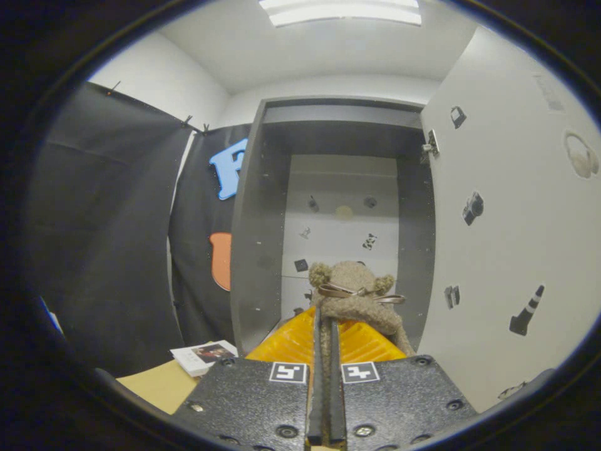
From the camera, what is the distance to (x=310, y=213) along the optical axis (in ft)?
2.013

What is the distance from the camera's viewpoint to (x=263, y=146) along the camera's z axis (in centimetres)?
41.0

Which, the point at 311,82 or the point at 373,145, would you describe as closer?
the point at 373,145

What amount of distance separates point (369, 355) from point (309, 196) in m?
0.574

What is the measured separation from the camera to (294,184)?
2.093 ft

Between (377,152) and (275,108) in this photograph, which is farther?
(377,152)

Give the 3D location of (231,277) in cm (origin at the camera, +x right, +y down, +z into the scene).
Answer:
(-12.0, 10.0, 32.6)

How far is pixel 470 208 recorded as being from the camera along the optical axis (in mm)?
196

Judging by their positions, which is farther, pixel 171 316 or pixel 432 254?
pixel 171 316

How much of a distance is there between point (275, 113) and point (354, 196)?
0.359 meters

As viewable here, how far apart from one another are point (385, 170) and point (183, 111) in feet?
4.499

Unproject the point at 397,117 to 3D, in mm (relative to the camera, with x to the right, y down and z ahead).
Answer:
(192, -261, 334)

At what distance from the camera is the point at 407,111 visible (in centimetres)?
32.8

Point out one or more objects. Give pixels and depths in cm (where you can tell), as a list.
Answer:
- fuzzy brown shoe [356,294]
- shoe cabinet [256,238]: 41.2 cm
- small printed card [204,357]: 51.1 cm
- pale back panel [344,219]: 59.3 cm
- cabinet door [516,250]
- light panel [340,11]

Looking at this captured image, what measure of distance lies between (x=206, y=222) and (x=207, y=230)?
0.047 meters

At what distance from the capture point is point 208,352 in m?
0.551

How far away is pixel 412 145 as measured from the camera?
16.03 inches

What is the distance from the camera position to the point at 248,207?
0.372 m
